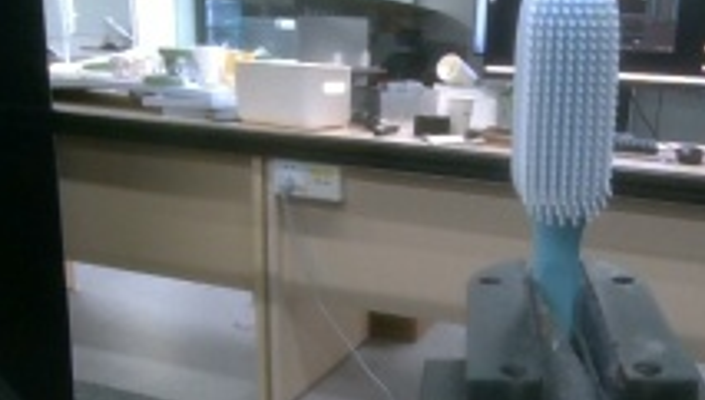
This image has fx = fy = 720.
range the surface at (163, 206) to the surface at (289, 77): 0.470m
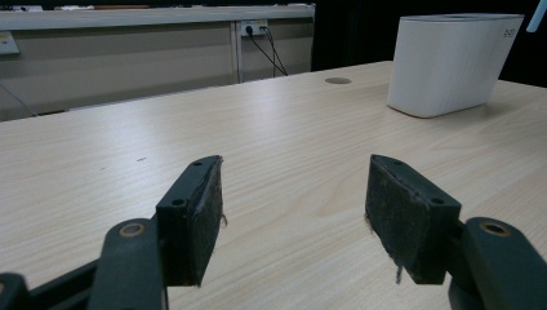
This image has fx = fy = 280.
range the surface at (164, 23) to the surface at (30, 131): 1.205m
